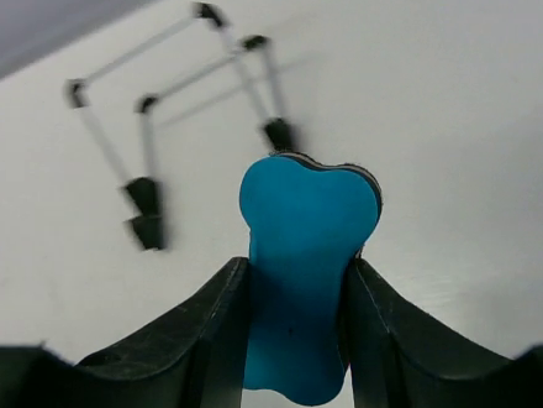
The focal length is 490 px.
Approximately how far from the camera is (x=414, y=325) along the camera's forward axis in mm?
89

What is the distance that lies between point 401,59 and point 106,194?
0.322 metres

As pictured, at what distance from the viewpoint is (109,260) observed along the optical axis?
0.486 metres

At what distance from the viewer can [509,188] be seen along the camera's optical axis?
1.038 feet

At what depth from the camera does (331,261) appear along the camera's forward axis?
13.3 cm

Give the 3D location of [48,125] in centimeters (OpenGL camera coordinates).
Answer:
(-26.8, 9.5, -59.8)

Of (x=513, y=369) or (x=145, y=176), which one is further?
(x=145, y=176)

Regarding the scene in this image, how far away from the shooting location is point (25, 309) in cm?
52.9

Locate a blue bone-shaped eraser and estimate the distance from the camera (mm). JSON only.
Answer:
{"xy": [304, 263], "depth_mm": 134}

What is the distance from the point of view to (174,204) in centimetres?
46.3

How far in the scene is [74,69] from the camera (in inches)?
23.75

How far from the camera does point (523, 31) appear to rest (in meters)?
0.339

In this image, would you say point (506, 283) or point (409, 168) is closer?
point (506, 283)

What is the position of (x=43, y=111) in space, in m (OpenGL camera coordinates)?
(-0.279, 0.113, -0.609)

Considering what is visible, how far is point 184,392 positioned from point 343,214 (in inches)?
2.91

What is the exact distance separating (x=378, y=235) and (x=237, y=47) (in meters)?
0.241

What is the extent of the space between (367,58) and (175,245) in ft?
0.772

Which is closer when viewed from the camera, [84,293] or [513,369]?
[513,369]
